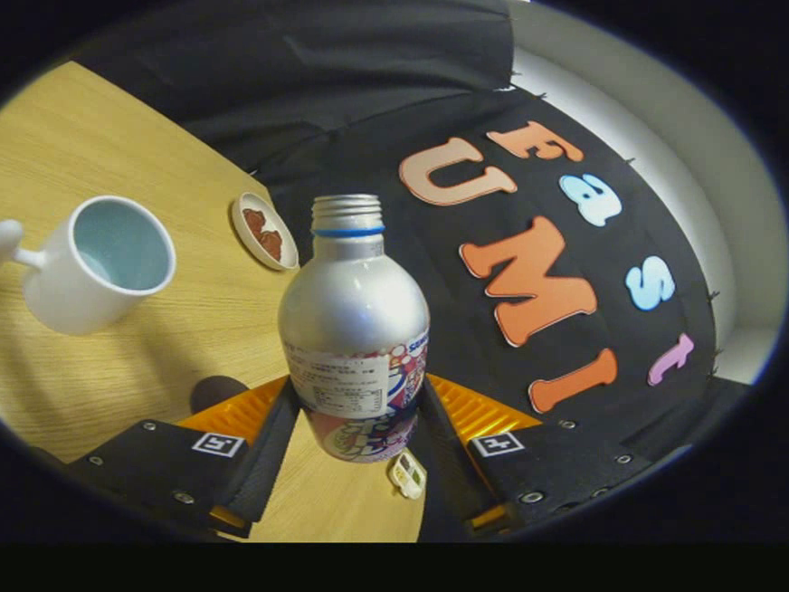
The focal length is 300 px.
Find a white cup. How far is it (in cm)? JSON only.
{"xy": [100, 264], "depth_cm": 18.4}
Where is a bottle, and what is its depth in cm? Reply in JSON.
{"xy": [354, 308], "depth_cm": 10.2}
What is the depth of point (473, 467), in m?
0.07
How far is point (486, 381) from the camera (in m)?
0.70
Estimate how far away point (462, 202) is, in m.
0.81
